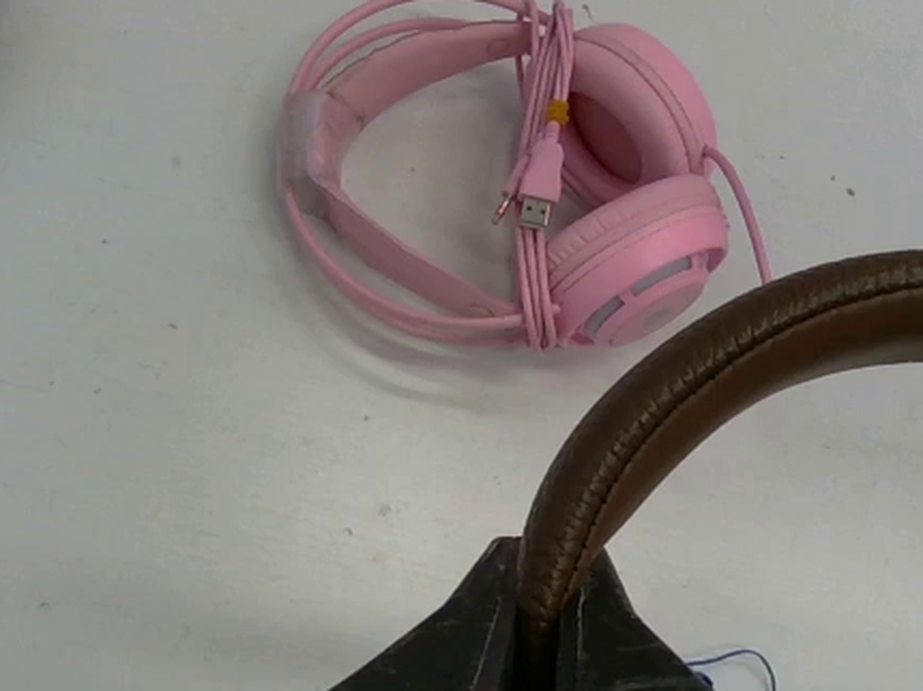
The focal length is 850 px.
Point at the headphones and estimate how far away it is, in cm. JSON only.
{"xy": [621, 131], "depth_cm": 41.1}
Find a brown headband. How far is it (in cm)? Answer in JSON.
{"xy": [902, 307], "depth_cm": 11.6}
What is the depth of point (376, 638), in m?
0.39
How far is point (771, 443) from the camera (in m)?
0.49
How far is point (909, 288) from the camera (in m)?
0.12
